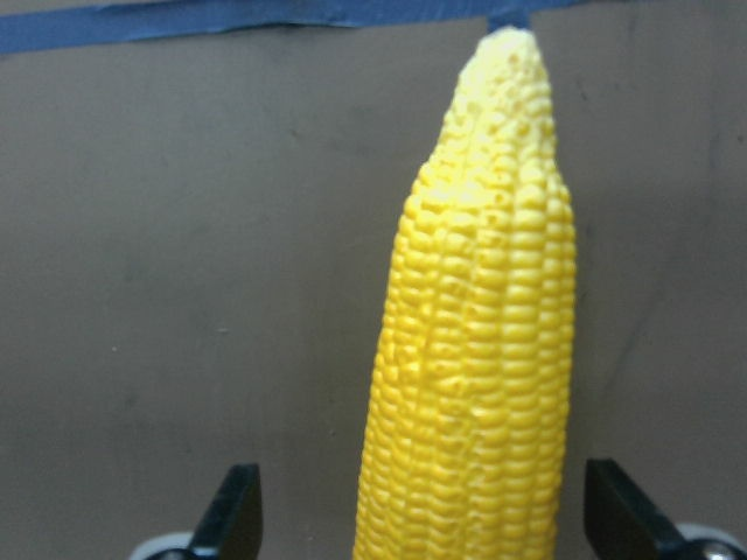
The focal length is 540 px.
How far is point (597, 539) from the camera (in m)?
0.14
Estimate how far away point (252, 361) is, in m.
0.17
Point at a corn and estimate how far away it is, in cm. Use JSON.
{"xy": [465, 443], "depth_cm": 11.5}
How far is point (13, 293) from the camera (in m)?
0.18
